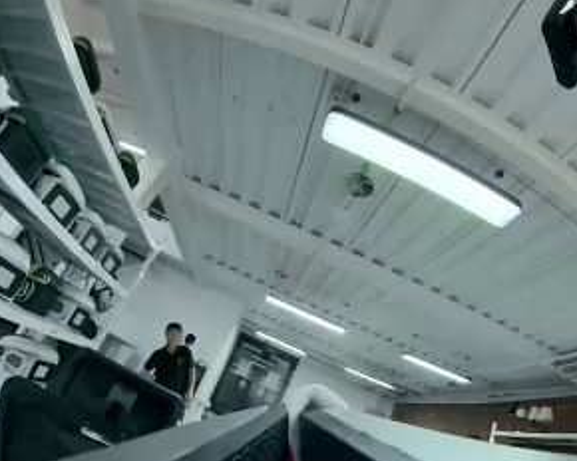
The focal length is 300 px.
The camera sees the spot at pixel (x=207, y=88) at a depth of 7.3 ft.
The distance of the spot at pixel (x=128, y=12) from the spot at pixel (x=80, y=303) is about 6.2 ft.
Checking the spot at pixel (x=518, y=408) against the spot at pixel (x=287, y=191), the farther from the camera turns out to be the spot at pixel (x=518, y=408).
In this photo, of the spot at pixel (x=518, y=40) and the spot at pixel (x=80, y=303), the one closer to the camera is the spot at pixel (x=518, y=40).
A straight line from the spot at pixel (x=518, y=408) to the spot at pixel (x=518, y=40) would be 15.6 ft long.
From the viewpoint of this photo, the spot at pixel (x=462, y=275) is 9.0 ft away.
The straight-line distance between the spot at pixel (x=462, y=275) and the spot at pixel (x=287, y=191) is 6.4 ft.
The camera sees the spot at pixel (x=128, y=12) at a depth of 5.2 ft.
